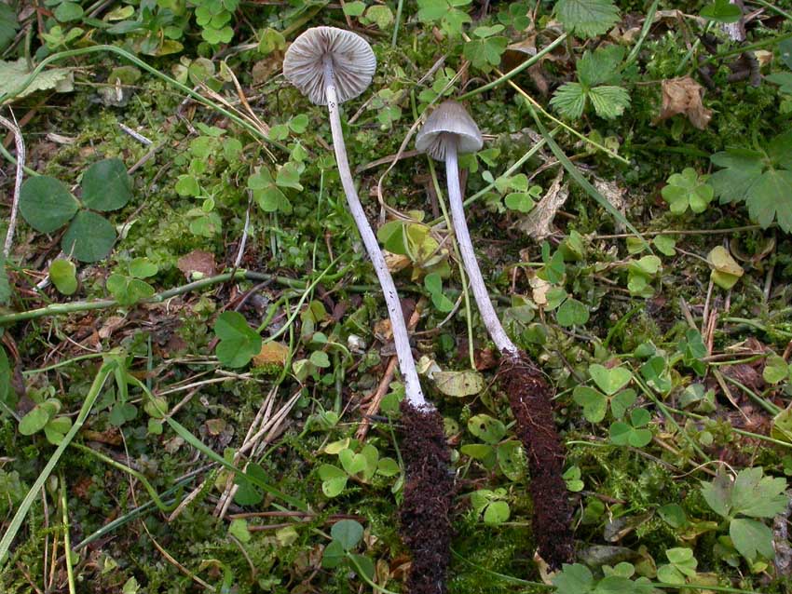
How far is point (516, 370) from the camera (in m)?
0.396
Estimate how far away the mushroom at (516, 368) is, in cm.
40.6
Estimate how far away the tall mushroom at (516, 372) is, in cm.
40.6
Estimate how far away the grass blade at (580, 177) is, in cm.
42.9
